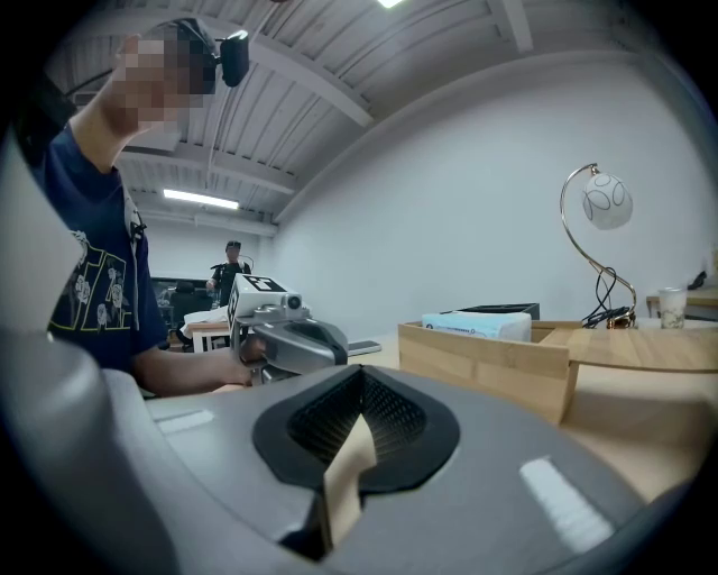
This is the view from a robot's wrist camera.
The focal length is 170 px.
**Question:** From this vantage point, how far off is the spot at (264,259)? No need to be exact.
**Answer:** 3.7m

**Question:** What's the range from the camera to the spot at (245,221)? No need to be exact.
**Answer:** 3.4m

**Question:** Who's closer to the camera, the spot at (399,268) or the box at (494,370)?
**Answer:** the box at (494,370)

